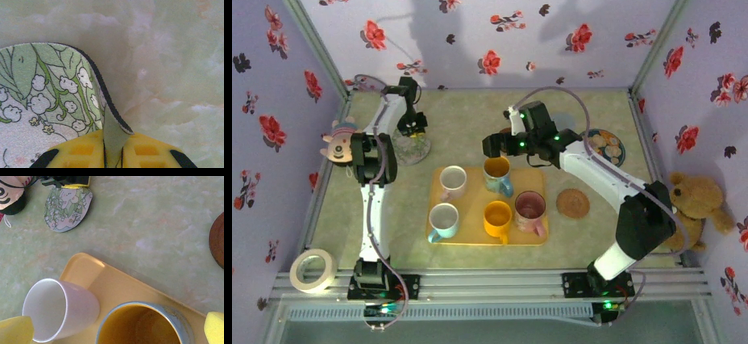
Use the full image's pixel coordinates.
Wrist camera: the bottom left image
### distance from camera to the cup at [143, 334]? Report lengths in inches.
10.0 inches

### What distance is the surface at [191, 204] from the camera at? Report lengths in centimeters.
28.0 centimeters

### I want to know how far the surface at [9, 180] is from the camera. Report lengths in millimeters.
445 millimeters

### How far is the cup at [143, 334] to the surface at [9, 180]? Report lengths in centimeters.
48.5 centimeters

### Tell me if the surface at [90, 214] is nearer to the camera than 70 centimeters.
Yes

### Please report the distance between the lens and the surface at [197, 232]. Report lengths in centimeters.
26.6 centimeters

